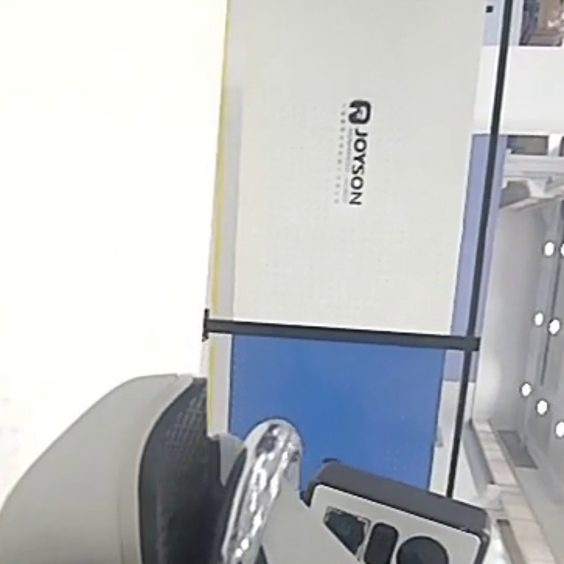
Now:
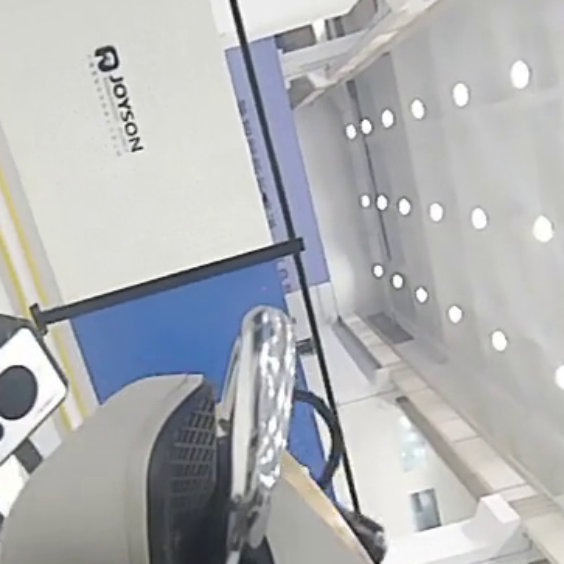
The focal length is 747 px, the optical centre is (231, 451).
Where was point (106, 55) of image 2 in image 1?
[360, 108]
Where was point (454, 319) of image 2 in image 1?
out of view
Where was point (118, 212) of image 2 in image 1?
[314, 253]
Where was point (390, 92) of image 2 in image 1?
out of view
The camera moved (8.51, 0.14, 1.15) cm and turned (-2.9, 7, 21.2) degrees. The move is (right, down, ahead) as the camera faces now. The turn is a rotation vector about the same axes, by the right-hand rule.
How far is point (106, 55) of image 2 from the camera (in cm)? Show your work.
Match in image 1: (360, 108)
Lens distortion: too large to triangulate
Depth by eye ≈ 275.1 cm
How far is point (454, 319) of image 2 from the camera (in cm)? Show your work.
Match in image 1: out of view, so can't triangulate
Depth by eye ≈ 942.7 cm
